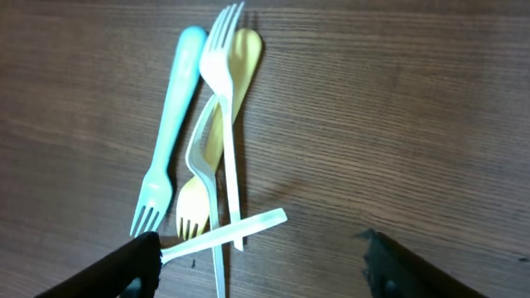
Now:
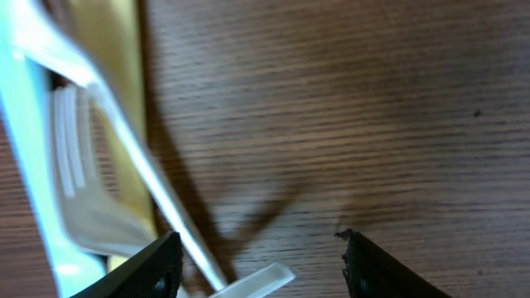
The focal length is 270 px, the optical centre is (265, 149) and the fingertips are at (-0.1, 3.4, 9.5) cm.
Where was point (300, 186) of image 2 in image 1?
[301, 181]
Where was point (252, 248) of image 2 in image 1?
[263, 209]
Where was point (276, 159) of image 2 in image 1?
[294, 162]
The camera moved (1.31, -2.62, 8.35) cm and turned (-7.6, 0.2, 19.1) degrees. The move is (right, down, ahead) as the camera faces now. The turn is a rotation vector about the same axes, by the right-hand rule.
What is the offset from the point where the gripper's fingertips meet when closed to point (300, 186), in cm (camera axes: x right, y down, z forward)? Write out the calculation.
Match in image 1: (301, 181)
Lens distortion: small
Corrected for the turn = (301, 181) rotated by (7.6, -0.2, -19.1) degrees = (302, 132)
Disparity in y = 132 − 186 = -54 px
Pixels from centre = 132 − 149 = -17 px
Depth = (focal length × move down − pixels from centre × move ahead) / disparity = (270 × (-2.62) − (-17) × 8.35) / (-54) = (-707.4 − (-141.95)) / (-54) = -565.45 / (-54) = 10.5 cm
Right of the camera = (x − centre x) × depth / focal length = (300 − 265) × 10.5 / 270 = 1.4 cm
Down from the camera = (y − centre y) × depth / focal length = (186 − 149) × 10.5 / 270 = 1.4 cm
From the fingertips = (right, down, depth) − fingertips = (1.4, 1.4, 10.5) − (-0.1, 3.4, 9.5) = (1.5, -2.0, 1.0) cm
Would the fingertips close on that exact spot? no
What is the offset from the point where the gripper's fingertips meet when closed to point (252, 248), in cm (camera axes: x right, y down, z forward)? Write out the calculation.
Match in image 1: (263, 209)
Lens distortion: small
Corrected for the turn = (263, 209) rotated by (7.6, -0.2, -19.1) degrees = (276, 170)
Disparity in y = 170 − 248 = -78 px
Pixels from centre = 170 − 149 = 21 px
Depth = (focal length × move down − pixels from centre × move ahead) / disparity = (270 × (-2.62) − 21 × 8.35) / (-78) = (-707.4 − 175.35) / (-78) = -882.75 / (-78) = 11.3 cm
Right of the camera = (x − centre x) × depth / focal length = (252 − 265) × 11.3 / 270 = -0.5 cm
Down from the camera = (y − centre y) × depth / focal length = (248 − 149) × 11.3 / 270 = 4.1 cm
From the fingertips = (right, down, depth) − fingertips = (-0.5, 4.1, 11.3) − (-0.1, 3.4, 9.5) = (-0.4, 0.7, 1.8) cm
Would the fingertips close on that exact spot? maybe
